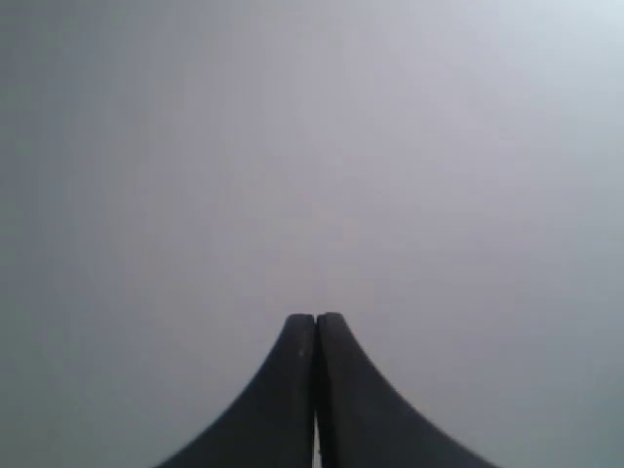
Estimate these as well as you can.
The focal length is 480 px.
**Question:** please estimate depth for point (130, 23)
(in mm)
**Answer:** 425 mm

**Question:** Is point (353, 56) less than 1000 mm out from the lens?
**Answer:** Yes

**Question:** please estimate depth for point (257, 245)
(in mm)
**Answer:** 426 mm

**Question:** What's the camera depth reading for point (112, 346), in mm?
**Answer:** 434 mm

